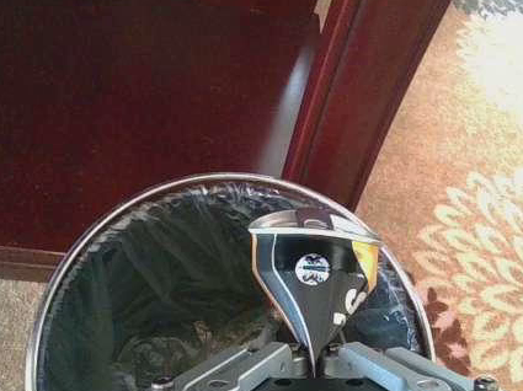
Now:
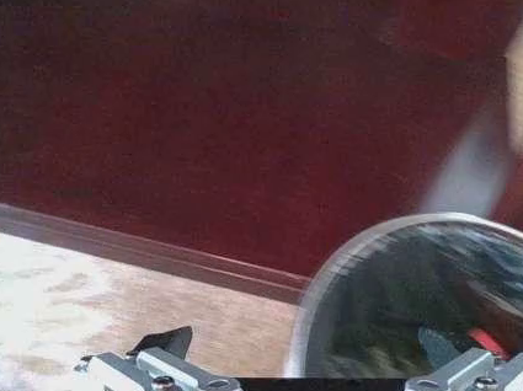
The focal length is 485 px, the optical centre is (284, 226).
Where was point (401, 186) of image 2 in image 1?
[213, 150]
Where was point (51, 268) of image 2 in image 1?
out of view
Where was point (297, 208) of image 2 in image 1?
[95, 182]
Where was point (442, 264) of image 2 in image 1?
[229, 229]
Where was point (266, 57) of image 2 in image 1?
[55, 12]
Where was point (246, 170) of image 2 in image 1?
[32, 143]
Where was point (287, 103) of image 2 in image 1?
[81, 65]
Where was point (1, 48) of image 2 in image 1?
out of view
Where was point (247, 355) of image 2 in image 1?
hidden
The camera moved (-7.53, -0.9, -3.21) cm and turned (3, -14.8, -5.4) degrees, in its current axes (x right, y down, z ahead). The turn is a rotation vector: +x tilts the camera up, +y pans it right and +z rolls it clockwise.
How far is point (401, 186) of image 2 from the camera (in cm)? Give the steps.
Match in image 1: (213, 150)
Lens distortion: small
Corrected for the turn = (213, 150) rotated by (-3, 14.8, 5.4) degrees = (345, 176)
Shift in x = 345 - 401 = -56 px
Pixels from centre = 345 - 284 = 61 px
Depth = (focal length * move right - pixels from centre * move ahead) / shift = (485 * (-7.53) - 61 * (-3.21)) / (-56) = (-3652.05 - (-195.81)) / (-56) = -3456.24 / (-56) = 61.7 cm
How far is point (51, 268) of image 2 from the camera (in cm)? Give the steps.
Match in image 1: out of view, so can't triangulate
Depth by eye ≈ 60.1 cm
